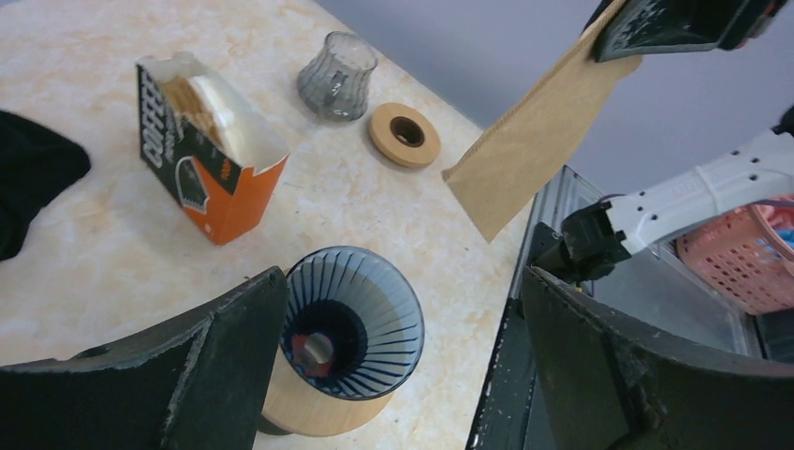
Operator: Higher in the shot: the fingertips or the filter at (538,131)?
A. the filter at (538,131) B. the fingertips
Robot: A.
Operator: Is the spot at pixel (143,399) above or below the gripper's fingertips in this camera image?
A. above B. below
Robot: B.
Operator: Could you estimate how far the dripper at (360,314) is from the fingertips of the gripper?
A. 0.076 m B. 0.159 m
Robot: B.
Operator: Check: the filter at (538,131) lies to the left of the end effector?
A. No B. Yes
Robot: A.
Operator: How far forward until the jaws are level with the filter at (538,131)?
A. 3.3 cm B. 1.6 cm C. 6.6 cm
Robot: C.
